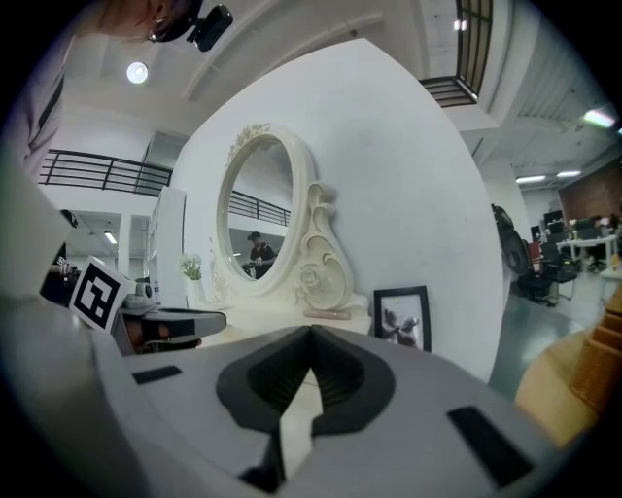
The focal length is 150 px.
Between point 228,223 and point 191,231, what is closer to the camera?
point 228,223

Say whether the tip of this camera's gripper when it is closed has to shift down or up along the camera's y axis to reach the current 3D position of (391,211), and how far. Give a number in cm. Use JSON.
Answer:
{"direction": "up", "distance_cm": 14.4}

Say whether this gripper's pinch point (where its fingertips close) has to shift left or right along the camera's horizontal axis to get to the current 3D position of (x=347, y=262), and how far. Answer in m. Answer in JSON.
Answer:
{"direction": "right", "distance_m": 0.089}

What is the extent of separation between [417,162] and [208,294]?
3.166ft

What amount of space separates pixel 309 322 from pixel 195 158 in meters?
1.967

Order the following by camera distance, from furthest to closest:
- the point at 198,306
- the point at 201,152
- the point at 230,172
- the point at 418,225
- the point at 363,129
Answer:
1. the point at 201,152
2. the point at 230,172
3. the point at 198,306
4. the point at 363,129
5. the point at 418,225

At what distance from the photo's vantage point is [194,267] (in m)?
0.628

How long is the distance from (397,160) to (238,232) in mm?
617

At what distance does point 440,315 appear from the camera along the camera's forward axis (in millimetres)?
230

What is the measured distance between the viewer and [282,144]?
0.434m

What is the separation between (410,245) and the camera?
277mm

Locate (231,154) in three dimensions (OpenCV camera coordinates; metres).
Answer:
(-0.374, -0.458, 0.562)

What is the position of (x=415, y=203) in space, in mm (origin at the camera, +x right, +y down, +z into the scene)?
(228, -105, 273)

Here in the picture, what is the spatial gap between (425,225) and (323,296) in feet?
0.911

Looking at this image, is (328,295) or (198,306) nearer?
(328,295)

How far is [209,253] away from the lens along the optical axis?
0.660m

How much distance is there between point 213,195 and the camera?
77.9 centimetres

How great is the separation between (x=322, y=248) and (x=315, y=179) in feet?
0.637

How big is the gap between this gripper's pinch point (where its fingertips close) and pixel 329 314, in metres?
0.226

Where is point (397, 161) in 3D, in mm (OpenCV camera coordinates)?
(206, -217, 291)

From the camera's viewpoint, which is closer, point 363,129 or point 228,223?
point 363,129

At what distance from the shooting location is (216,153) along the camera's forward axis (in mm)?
849

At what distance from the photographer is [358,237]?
338 mm

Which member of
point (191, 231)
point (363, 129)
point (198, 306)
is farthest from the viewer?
point (191, 231)

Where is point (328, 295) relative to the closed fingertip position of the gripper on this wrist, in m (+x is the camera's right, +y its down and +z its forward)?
(0.045, 0.048, 0.223)

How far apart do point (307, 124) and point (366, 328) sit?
62.9 cm

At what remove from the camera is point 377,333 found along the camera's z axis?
266 millimetres
